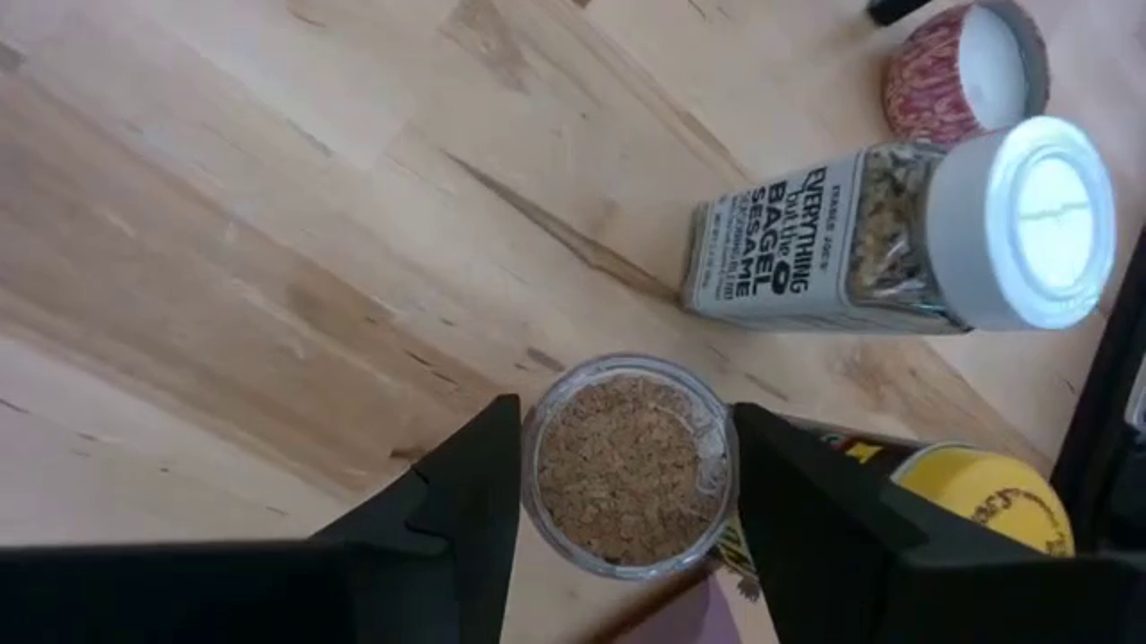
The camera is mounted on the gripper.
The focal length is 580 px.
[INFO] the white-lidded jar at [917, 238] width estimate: 4.5 centimeters
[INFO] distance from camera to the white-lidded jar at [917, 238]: 12.3 centimeters
